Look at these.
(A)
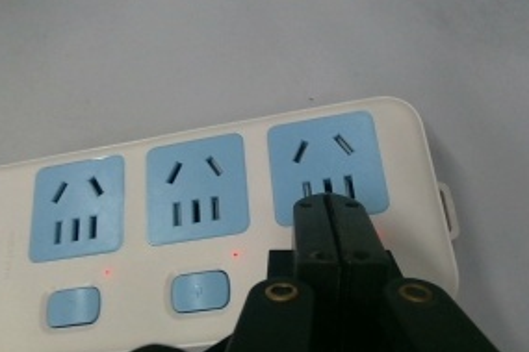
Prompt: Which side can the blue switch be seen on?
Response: Left.

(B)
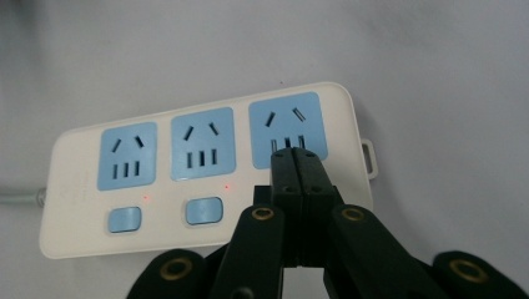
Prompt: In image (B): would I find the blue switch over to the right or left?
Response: Left.

